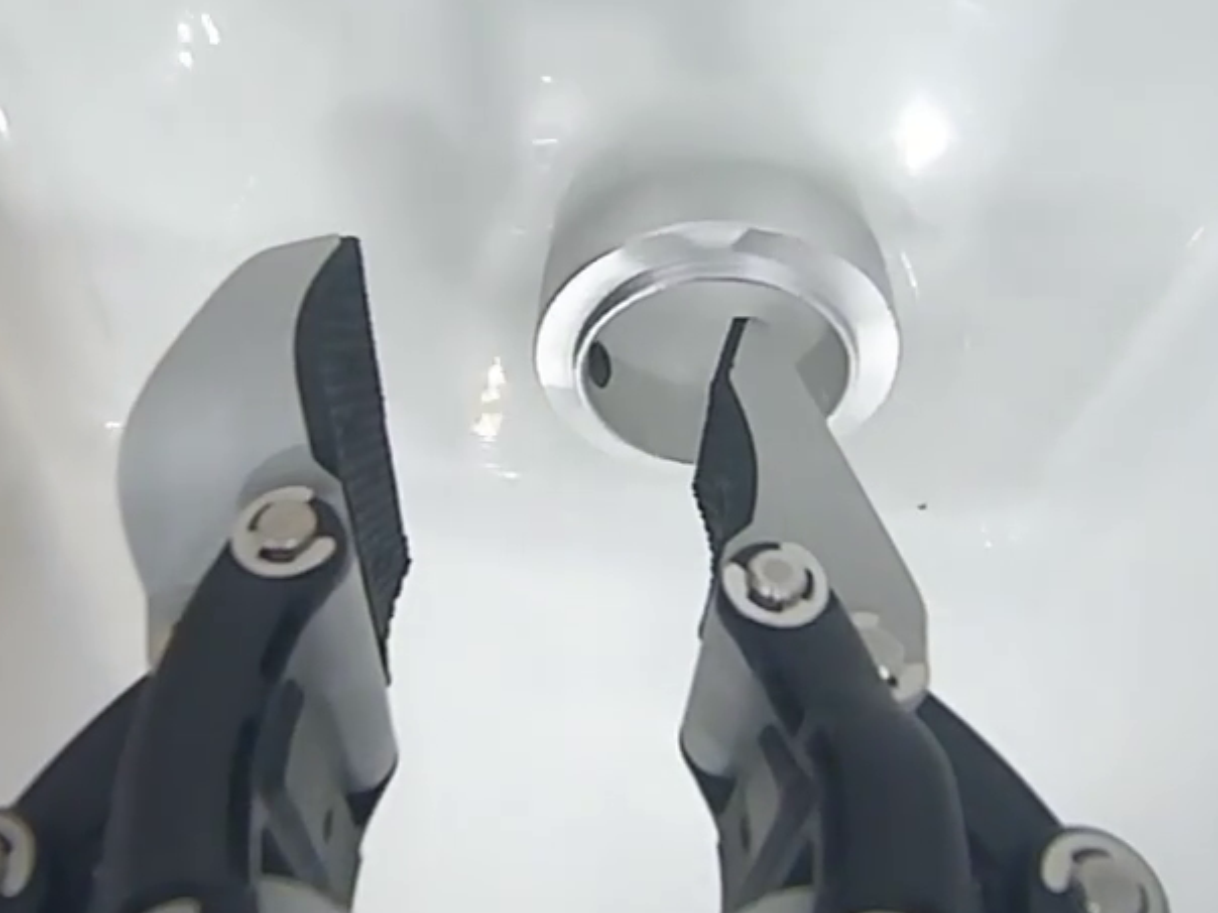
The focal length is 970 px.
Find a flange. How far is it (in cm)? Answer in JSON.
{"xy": [658, 263], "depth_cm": 12.6}
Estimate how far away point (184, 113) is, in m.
0.129
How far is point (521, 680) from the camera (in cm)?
22.8
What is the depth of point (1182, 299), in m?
0.135
